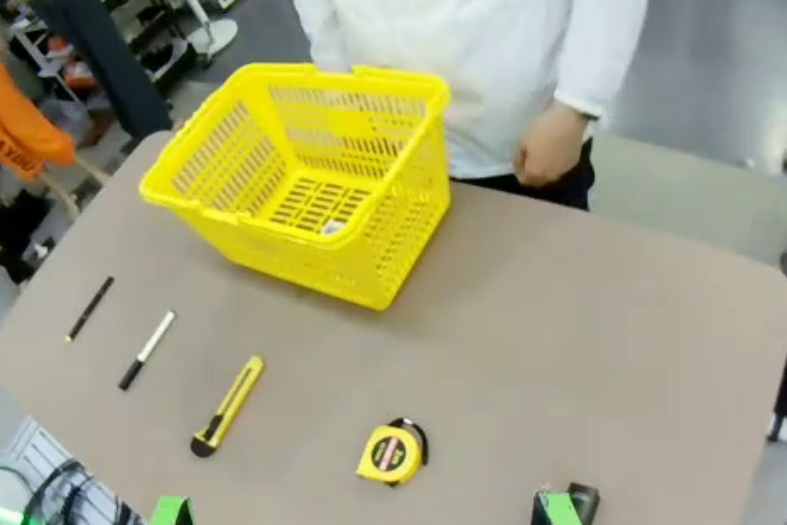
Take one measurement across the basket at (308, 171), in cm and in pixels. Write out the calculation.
True size ~ 27.4 cm
Edges: (268, 272), (334, 74)
Apparent size = sqrt((334 - 268)**2 + (272 - 74)**2) = 209 px
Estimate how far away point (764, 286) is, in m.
0.596
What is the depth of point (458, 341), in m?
0.699
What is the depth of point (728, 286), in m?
0.612
